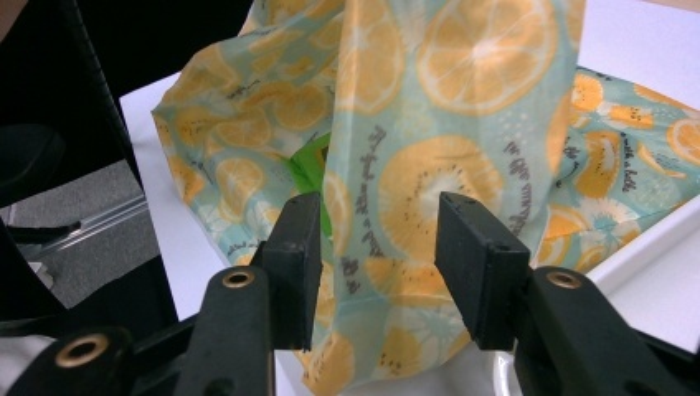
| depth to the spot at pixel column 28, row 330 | 0.33 meters |
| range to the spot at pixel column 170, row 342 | 0.06 meters |
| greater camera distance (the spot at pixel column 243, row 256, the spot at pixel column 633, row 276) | the spot at pixel column 243, row 256 |
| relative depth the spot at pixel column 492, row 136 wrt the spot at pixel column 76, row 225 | -1.16 meters |
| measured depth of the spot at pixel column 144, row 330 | 0.32 meters |
